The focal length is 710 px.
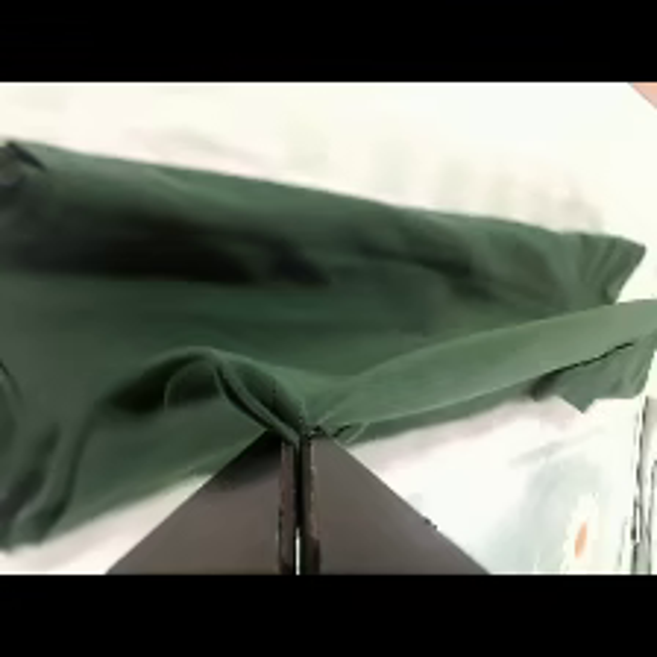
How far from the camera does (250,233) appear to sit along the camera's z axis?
1.102 feet

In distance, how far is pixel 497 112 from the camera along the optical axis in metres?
0.519

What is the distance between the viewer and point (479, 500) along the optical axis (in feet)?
1.894

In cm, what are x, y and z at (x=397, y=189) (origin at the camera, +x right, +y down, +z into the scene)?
(5.6, -9.3, 43.2)

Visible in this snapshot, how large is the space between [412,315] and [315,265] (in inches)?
3.91

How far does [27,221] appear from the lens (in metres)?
0.260

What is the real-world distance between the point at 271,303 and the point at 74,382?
0.113 metres

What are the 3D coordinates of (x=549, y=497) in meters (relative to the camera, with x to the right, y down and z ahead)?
(0.239, 0.155, 0.691)

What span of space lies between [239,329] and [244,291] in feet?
0.062

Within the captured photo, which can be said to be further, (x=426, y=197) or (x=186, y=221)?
(x=426, y=197)

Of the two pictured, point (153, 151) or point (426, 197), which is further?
point (426, 197)

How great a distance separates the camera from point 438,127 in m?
0.460

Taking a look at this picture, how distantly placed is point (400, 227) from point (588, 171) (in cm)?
33.9

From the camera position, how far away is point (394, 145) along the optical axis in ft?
1.389

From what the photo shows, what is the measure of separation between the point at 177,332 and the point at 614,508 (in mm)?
723

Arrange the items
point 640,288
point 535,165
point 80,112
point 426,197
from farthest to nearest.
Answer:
point 640,288 > point 535,165 > point 426,197 > point 80,112

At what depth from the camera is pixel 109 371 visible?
287 mm

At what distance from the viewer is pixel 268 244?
13.62 inches

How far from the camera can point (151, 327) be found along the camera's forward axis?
301 mm

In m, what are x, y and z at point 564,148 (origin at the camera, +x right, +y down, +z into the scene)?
(0.228, -0.169, 0.620)

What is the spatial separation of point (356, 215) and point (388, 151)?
0.055 meters

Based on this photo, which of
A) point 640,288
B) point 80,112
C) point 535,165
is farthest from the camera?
point 640,288

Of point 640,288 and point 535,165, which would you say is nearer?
point 535,165
